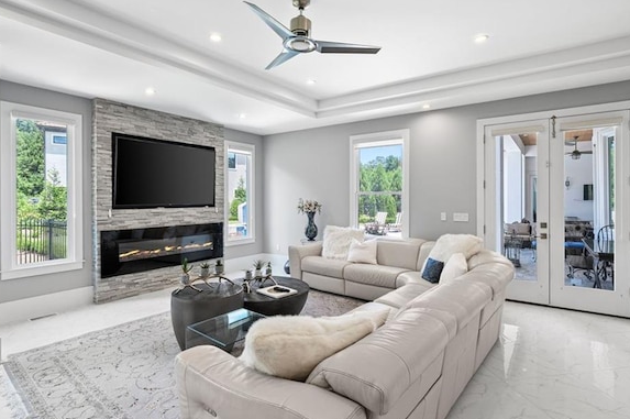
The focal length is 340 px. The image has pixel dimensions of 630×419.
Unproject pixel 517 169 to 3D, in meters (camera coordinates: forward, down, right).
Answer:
(4.55, -0.54, 2.73)

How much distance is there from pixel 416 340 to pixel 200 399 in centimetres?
90

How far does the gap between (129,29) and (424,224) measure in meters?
4.39

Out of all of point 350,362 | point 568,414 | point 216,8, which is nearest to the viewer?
point 350,362

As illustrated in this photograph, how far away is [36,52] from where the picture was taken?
123 inches

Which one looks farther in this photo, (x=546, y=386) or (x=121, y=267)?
(x=121, y=267)

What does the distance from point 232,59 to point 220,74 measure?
225 millimetres

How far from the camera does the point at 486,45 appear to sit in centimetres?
348

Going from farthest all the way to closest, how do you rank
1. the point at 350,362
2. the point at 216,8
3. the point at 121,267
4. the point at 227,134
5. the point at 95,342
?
1. the point at 227,134
2. the point at 121,267
3. the point at 95,342
4. the point at 216,8
5. the point at 350,362

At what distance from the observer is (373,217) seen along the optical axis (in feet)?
19.2

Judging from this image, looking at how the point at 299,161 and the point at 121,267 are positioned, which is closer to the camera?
the point at 121,267

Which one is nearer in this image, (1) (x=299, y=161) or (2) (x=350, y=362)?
(2) (x=350, y=362)

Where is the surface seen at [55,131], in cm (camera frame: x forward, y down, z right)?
(436, -100, -332)

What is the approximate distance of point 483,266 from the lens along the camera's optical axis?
279 centimetres

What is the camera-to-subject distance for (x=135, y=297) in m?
4.86

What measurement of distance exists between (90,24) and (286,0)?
1674mm

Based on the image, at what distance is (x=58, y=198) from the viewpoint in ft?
14.4

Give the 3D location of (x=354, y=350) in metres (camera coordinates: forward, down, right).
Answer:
(1.31, 0.54, 0.15)

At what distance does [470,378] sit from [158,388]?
2301 mm

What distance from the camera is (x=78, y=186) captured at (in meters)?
4.49

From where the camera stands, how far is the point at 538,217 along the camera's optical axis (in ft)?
14.4

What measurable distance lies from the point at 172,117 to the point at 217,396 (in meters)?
4.98

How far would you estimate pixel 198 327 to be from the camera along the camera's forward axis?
280cm
